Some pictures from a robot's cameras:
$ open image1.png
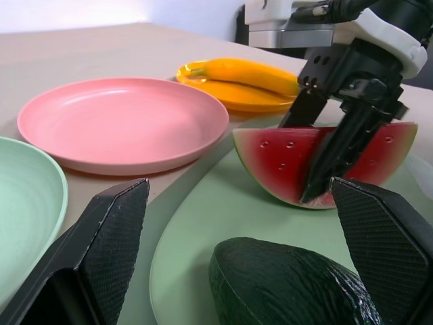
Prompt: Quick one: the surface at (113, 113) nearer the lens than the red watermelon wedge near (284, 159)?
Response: nope

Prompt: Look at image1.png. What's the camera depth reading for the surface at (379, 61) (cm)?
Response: 15.0 centimeters

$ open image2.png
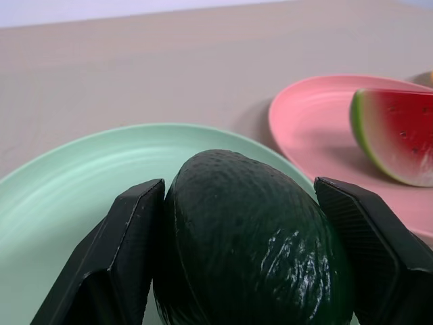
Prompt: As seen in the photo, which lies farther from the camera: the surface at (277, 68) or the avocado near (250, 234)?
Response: the surface at (277, 68)

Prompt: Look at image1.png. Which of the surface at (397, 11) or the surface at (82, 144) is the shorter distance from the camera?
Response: the surface at (397, 11)

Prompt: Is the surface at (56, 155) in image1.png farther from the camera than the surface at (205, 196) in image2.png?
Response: yep

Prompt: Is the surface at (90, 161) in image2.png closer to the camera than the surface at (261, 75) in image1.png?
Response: yep

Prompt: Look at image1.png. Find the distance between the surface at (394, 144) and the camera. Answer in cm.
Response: 18.8 centimeters

